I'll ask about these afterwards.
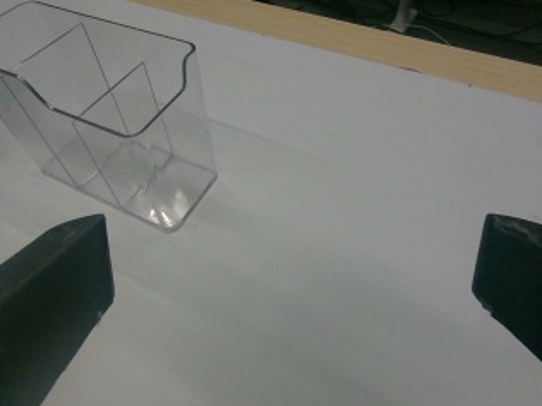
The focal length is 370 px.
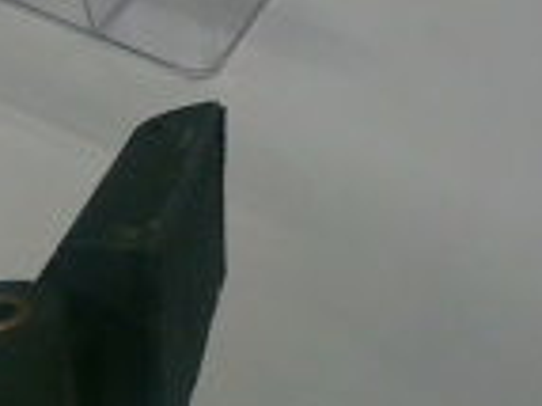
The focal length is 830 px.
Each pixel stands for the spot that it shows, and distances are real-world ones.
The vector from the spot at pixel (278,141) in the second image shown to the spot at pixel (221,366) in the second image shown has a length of seven centimetres.
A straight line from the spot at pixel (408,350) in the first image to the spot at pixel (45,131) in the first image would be twenty-three centimetres long.
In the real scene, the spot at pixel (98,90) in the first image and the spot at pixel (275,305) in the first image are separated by eighteen centimetres, point to point.
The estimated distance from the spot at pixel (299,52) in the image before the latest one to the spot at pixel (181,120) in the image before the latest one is twenty centimetres.
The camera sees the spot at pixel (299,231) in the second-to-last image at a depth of twenty-four centimetres.
